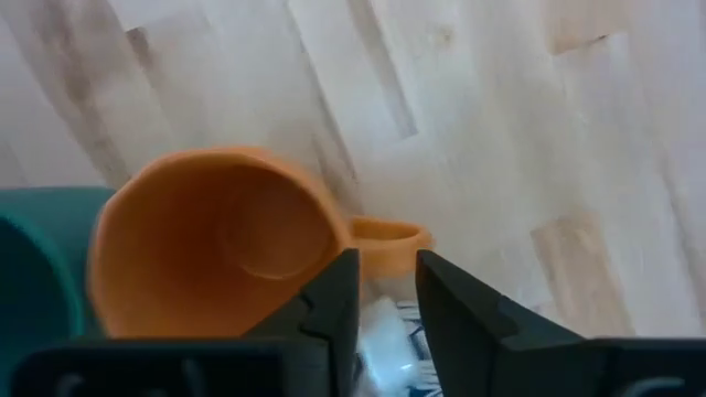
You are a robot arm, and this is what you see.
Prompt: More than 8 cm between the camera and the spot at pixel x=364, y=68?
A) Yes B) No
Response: A

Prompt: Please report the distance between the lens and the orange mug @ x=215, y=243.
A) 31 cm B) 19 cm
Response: B

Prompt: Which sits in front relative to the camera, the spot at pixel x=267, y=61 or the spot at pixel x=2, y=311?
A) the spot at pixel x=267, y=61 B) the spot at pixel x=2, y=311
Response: B

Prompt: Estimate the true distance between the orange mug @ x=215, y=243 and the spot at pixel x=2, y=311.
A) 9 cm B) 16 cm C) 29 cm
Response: A

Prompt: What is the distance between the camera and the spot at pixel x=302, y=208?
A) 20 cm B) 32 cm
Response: A

